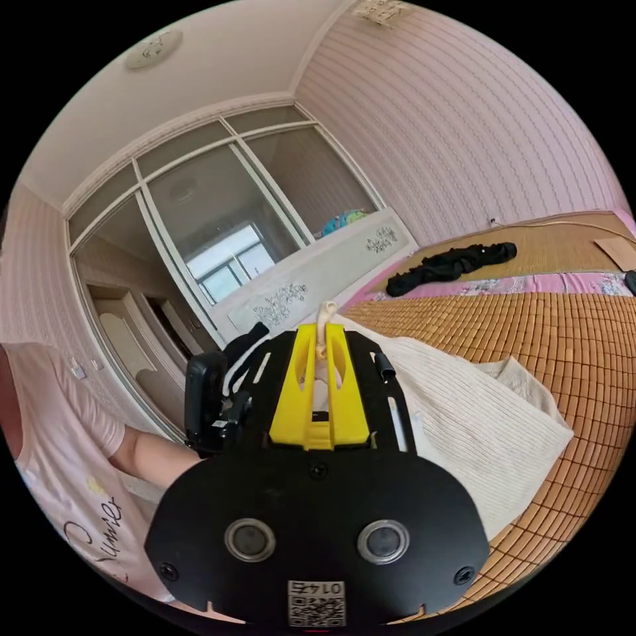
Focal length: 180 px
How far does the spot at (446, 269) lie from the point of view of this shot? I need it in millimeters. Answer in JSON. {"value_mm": 810}
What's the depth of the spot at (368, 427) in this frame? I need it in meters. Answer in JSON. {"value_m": 0.061}
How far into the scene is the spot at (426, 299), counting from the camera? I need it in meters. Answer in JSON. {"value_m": 0.769}
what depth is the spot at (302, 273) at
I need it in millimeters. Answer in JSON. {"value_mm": 1375}
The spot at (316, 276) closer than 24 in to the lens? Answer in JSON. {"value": false}
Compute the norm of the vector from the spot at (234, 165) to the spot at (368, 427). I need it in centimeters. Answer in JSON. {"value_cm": 210.1}
